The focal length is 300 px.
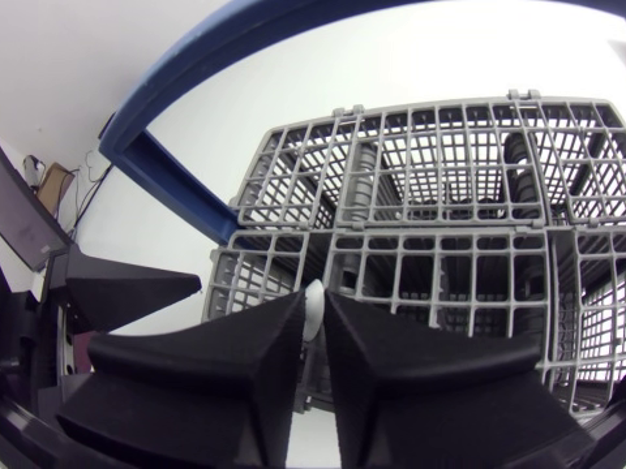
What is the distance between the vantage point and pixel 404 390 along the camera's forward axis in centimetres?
3.8

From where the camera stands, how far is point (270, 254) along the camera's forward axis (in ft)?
0.474

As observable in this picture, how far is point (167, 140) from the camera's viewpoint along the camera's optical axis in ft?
1.832

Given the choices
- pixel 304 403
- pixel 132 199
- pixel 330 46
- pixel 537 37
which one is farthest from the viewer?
pixel 132 199

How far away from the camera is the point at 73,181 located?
973 millimetres

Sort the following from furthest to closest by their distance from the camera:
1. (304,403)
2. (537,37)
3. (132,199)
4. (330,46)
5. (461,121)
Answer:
(132,199) > (330,46) > (537,37) > (461,121) > (304,403)

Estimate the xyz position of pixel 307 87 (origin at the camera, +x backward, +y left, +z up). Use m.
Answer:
(-0.398, 0.009, 0.215)

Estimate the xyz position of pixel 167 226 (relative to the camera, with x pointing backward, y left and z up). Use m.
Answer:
(-0.409, 0.218, 0.011)

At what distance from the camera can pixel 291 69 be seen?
0.447 meters

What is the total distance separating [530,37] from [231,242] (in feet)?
1.471

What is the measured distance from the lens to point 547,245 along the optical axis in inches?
3.46

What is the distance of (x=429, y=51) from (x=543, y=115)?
288mm

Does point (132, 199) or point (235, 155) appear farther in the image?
point (132, 199)

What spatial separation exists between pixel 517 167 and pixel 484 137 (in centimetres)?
15.6

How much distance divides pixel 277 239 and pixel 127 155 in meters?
0.083

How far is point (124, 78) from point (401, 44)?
87.4cm

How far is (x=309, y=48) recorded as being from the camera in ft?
1.501

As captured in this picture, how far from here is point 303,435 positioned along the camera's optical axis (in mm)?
201

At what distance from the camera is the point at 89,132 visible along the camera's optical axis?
1020 millimetres

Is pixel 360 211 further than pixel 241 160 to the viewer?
No

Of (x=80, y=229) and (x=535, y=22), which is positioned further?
(x=80, y=229)

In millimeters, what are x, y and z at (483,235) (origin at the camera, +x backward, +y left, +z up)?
(-102, -66, -1)

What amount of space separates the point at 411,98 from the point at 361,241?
0.803 ft
